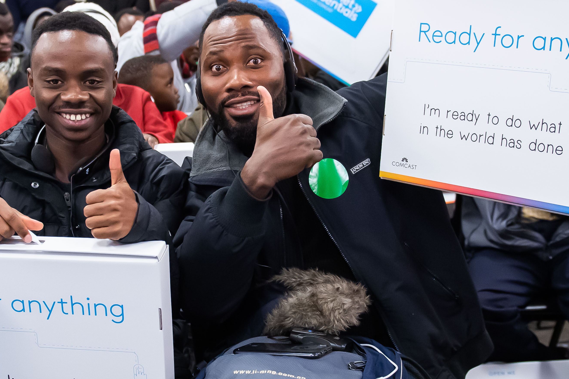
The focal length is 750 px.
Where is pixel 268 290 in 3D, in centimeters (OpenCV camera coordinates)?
(-4, 23, 173)

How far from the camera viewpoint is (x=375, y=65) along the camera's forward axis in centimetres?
288

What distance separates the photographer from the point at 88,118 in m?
1.80

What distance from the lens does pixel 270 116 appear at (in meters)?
1.61

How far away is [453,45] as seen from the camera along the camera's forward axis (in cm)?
146

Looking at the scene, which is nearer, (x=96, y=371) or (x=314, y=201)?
(x=96, y=371)

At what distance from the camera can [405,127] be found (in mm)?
1527

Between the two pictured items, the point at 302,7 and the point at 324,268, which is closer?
the point at 324,268

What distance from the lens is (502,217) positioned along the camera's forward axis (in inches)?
106

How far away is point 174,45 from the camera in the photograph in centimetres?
305

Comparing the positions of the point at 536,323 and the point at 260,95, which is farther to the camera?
the point at 536,323

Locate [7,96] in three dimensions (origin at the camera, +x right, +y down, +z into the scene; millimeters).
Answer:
(-1260, -427, 3319)

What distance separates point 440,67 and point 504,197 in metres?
0.27

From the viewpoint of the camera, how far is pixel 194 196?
178 cm

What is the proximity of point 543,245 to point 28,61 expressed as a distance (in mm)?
2214

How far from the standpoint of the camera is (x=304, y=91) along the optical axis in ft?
6.23

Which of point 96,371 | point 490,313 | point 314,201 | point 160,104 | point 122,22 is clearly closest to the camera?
point 96,371

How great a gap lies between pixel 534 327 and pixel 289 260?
2.33 m

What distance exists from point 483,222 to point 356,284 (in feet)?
4.00

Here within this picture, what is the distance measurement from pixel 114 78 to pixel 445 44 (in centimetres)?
86

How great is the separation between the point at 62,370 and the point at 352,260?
2.16ft

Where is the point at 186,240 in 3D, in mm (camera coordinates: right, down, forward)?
(-210, 108, 1582)

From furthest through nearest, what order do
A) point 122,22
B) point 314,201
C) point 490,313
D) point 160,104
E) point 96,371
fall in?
1. point 122,22
2. point 160,104
3. point 490,313
4. point 314,201
5. point 96,371
